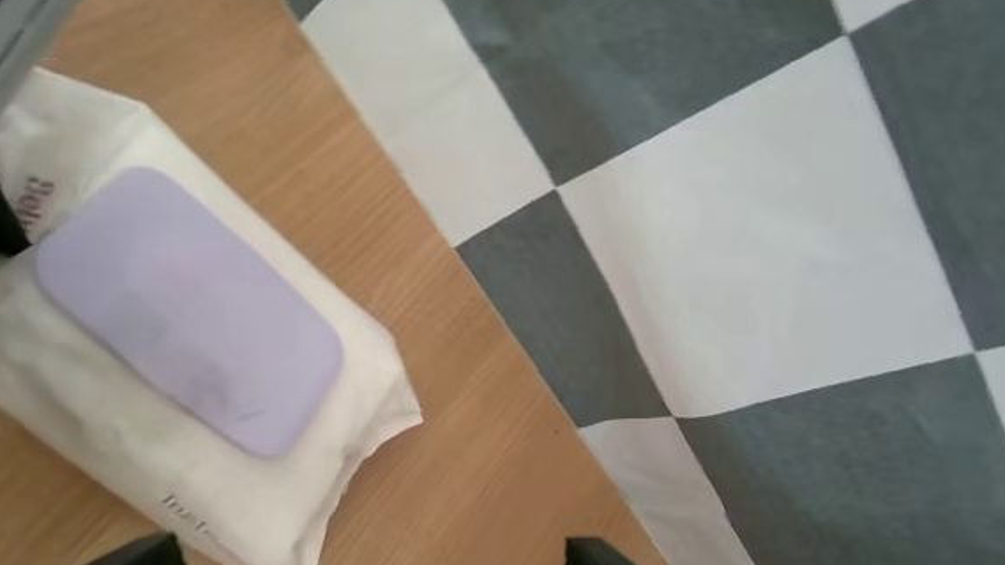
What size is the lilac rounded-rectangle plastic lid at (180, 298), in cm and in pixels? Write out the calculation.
True size ≈ 11.0 cm
Edge pixels: (78, 210), (313, 413)
Apparent size = √((313 − 78)² + (413 − 210)²) = 311 px
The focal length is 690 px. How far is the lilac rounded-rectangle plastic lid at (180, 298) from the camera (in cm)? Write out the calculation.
Depth = focal length × true size / apparent size = 690 × 11.0 / 311 = 24.4 cm
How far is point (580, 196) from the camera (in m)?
0.38
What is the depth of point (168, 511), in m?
0.26
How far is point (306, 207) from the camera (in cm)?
37.5
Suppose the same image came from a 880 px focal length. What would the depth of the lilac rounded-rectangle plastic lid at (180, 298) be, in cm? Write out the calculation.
Depth = focal length × true size / apparent size = 880 × 11.0 / 311 = 31.1 cm
